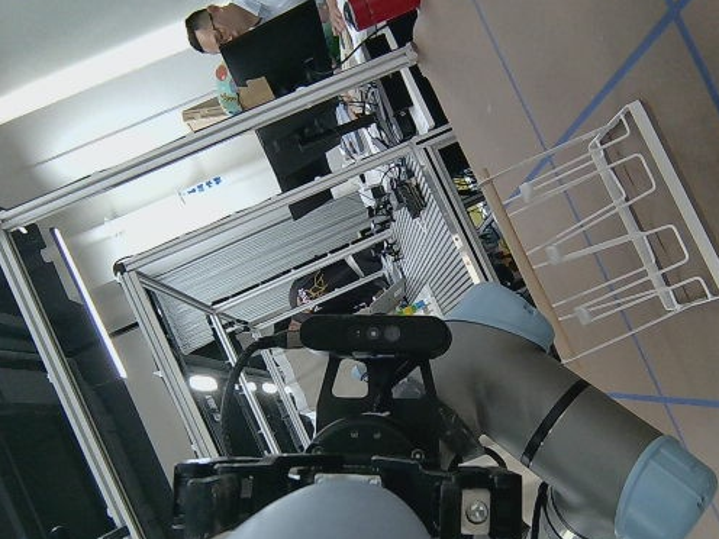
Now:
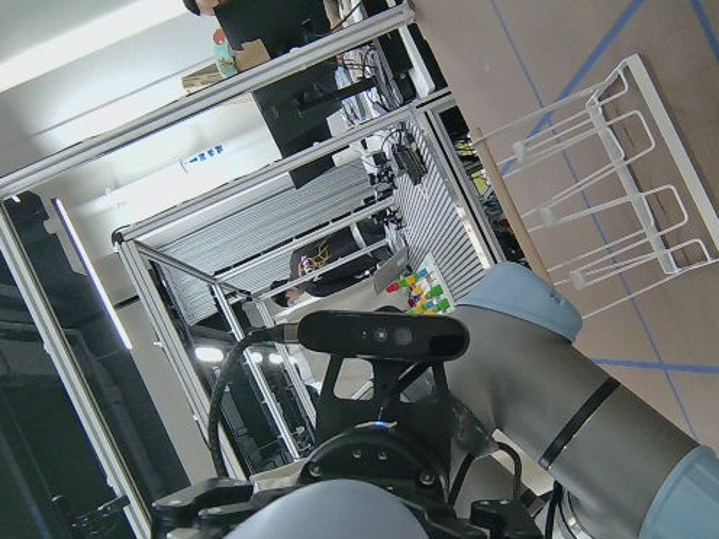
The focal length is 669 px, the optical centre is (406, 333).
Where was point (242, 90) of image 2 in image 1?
[247, 128]
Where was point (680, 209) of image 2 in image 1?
[681, 248]
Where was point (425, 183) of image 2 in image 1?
[424, 216]
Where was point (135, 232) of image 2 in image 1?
[137, 263]
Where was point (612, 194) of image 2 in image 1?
[614, 233]
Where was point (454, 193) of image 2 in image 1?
[452, 226]
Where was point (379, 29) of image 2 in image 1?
[381, 70]
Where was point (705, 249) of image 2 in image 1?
[705, 287]
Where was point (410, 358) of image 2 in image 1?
moved
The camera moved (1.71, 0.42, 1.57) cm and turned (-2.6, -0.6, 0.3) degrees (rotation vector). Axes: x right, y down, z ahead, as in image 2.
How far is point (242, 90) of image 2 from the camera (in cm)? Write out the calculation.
Same point in image 1: (247, 128)
Lens distortion: small
Without the rotation = (247, 128) rotated by (2.6, 0.6, -0.3) degrees = (251, 96)
Parallax in x = 251 - 242 = 9 px, too small to triangulate
Depth ≈ 132.0 cm
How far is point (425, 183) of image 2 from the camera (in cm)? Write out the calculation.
Same point in image 1: (424, 216)
Lens distortion: small
Without the rotation = (424, 216) rotated by (2.6, 0.6, -0.3) degrees = (431, 184)
Parallax in x = 431 - 425 = 6 px, too small to triangulate
Depth ≈ 225.4 cm
